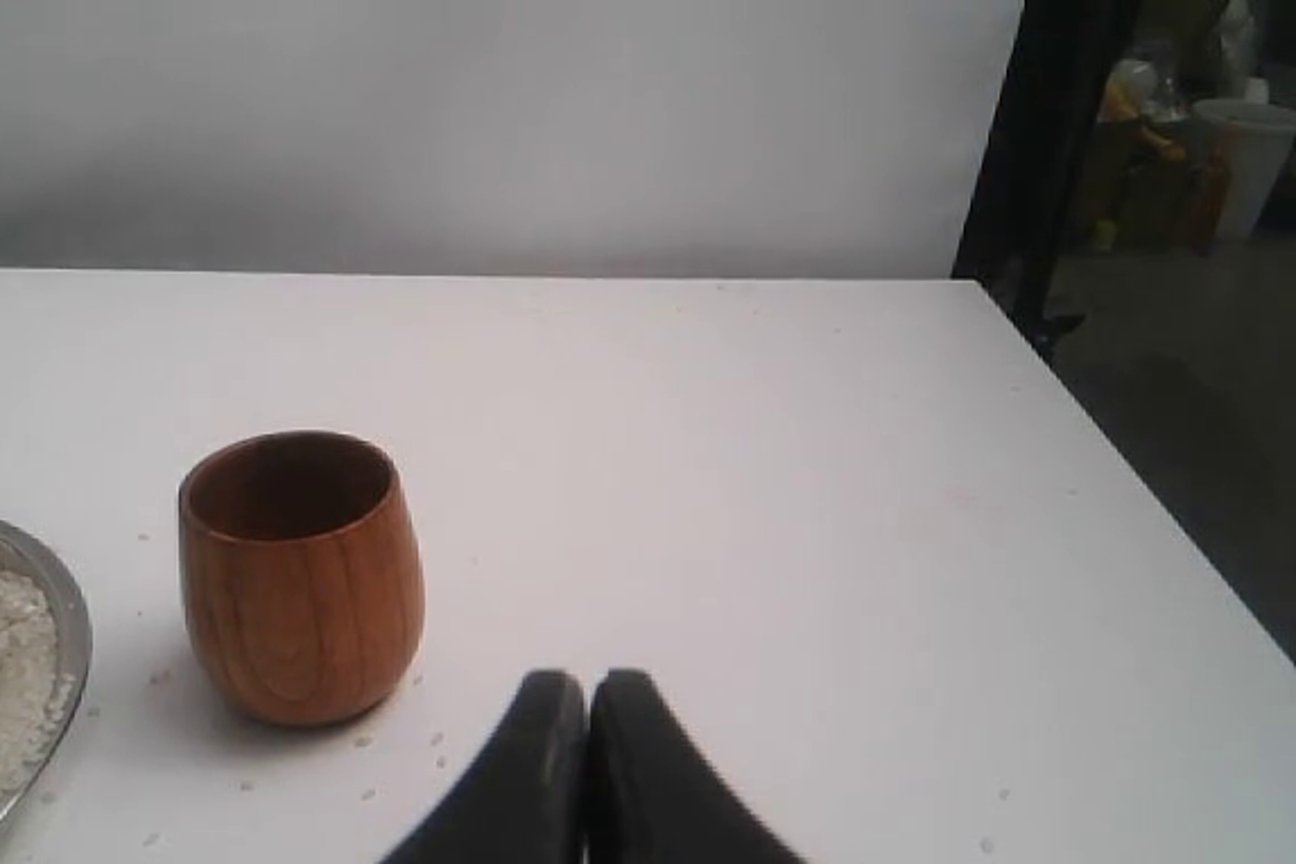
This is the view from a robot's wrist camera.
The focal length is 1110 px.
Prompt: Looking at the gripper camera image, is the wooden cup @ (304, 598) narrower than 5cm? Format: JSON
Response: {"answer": false}

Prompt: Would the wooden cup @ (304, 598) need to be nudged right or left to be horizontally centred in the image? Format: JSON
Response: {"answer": "right"}

